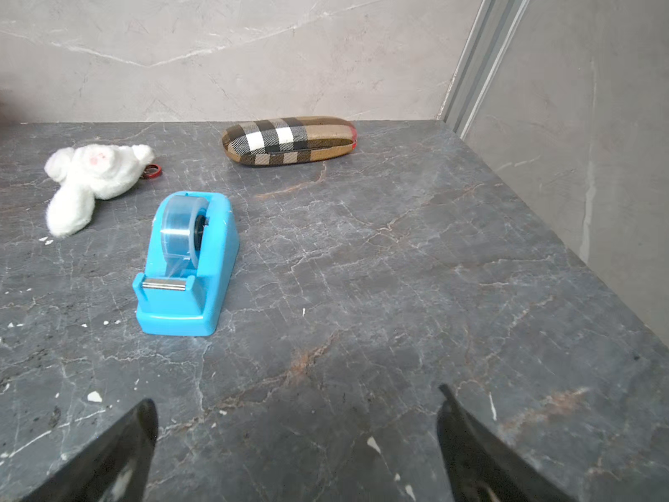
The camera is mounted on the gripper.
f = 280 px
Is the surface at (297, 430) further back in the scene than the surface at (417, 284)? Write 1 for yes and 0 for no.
0
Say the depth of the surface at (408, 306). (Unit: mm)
223 mm
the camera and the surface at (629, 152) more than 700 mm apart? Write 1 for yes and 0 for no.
0
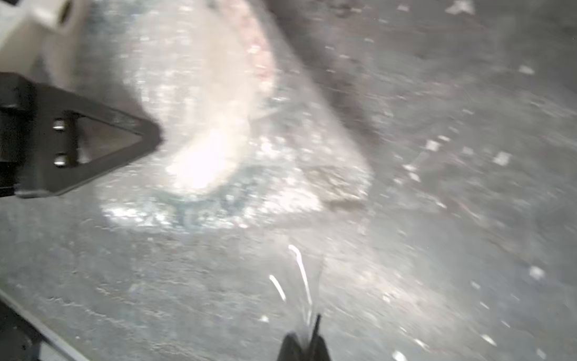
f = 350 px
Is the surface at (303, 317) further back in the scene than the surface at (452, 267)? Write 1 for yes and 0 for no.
1
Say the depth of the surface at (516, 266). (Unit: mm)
196 mm
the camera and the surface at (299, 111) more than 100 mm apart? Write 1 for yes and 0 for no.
1
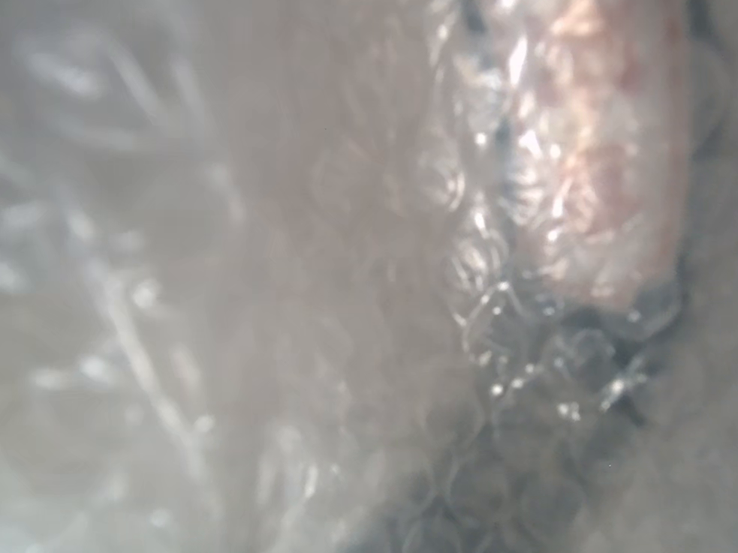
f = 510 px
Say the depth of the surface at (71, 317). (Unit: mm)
78 mm
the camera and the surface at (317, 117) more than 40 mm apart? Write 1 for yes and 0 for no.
1
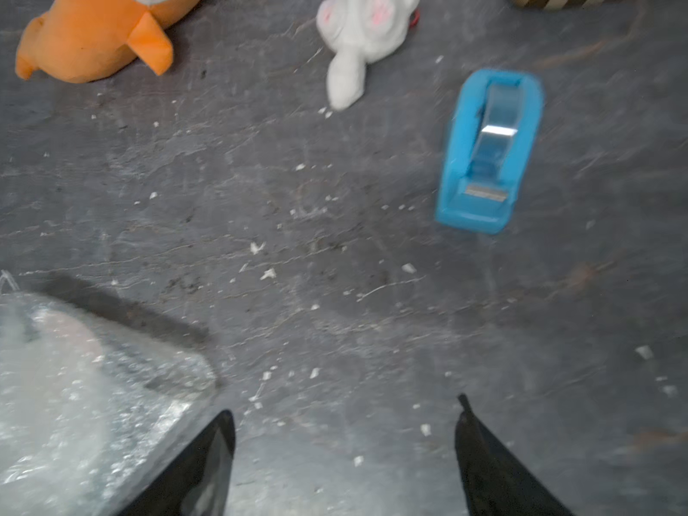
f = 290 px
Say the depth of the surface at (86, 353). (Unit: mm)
241 mm
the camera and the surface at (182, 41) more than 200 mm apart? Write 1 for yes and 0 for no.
1
